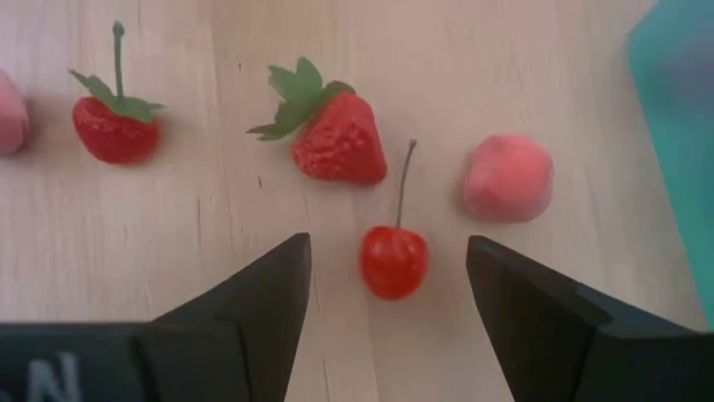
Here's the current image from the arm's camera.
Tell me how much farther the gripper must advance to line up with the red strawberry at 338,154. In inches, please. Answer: 0.7
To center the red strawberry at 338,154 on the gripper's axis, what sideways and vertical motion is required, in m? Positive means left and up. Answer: [+0.016, +0.028]
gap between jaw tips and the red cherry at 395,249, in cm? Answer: 0.9
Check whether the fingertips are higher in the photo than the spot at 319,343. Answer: yes
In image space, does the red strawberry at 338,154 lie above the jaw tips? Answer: yes
